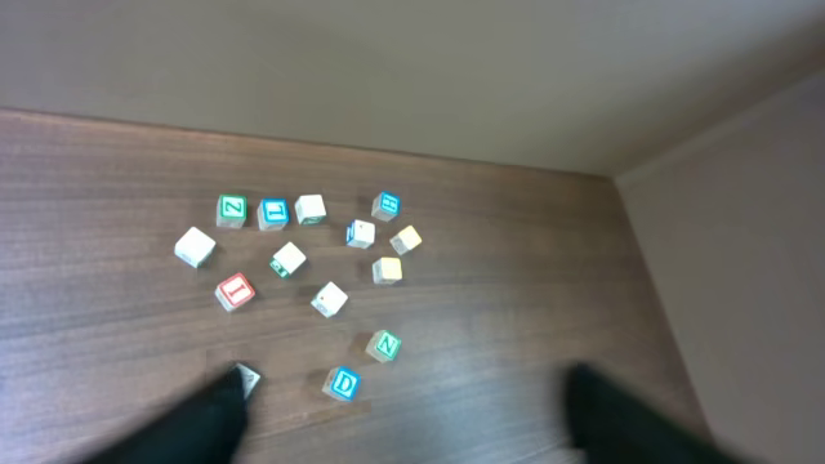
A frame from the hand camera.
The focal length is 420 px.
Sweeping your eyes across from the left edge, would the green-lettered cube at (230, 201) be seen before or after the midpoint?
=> before
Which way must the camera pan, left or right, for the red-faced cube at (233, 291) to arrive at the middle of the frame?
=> left
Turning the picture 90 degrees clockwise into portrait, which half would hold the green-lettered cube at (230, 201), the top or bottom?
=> top
